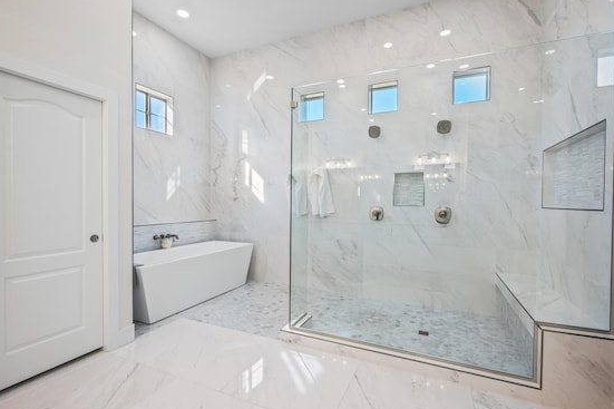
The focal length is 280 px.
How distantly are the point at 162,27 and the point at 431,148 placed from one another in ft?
12.2

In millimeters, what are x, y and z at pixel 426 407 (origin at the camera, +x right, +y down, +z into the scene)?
(677, 1149, 1580)

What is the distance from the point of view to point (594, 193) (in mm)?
1717

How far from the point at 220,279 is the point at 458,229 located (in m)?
2.77

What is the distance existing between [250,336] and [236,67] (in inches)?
149

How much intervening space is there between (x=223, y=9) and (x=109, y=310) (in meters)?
3.40

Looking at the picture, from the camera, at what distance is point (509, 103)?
8.12ft

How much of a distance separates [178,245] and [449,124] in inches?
144

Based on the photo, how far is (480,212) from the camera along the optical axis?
250cm

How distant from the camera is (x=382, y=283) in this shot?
115 inches

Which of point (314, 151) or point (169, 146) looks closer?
point (314, 151)

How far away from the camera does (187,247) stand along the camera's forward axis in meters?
3.96

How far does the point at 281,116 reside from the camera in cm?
405

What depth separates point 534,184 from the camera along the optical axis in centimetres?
226

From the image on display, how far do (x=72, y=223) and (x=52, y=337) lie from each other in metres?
0.78

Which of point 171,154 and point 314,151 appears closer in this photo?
point 314,151

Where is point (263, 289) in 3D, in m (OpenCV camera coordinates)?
(-0.59, 1.15, 3.85)

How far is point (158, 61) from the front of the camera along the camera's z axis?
379 cm

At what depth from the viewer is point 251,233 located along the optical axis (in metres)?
4.30

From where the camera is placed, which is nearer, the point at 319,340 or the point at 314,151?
the point at 319,340

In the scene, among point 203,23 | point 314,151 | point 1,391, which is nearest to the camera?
point 1,391

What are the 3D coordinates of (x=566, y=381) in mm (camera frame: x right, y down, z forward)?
(1477, 1007, 1569)

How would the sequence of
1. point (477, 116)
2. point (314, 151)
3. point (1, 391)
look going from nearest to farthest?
point (1, 391)
point (477, 116)
point (314, 151)
